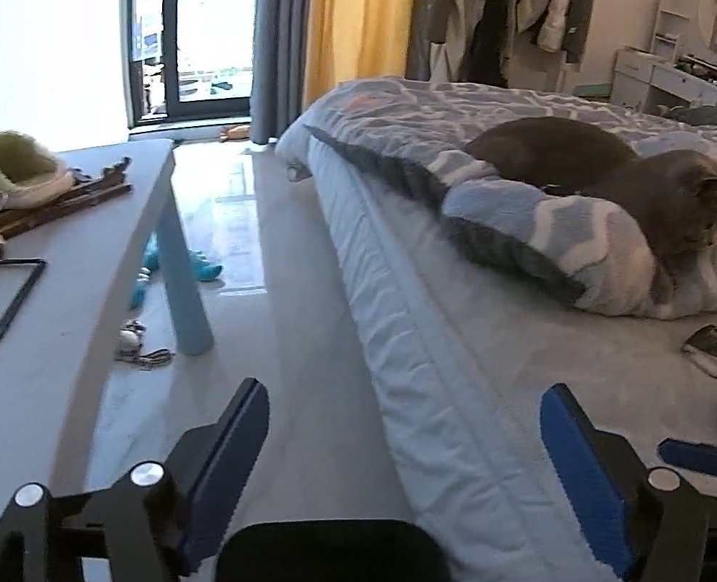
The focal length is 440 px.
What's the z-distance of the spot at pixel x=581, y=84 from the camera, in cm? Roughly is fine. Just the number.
207

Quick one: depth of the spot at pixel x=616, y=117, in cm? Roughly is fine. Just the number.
97

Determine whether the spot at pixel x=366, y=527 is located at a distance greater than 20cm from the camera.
yep

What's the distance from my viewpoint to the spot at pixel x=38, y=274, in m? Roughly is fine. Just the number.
0.38

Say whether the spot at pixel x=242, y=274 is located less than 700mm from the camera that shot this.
nope

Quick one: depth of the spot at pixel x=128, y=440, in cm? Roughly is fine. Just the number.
73

